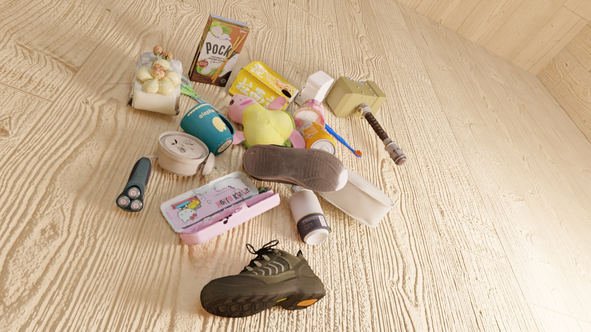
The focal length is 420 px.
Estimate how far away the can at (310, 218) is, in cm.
93.8
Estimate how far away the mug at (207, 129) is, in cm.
97.7
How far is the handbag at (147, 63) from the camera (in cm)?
98.4
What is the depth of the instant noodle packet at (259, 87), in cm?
124.3
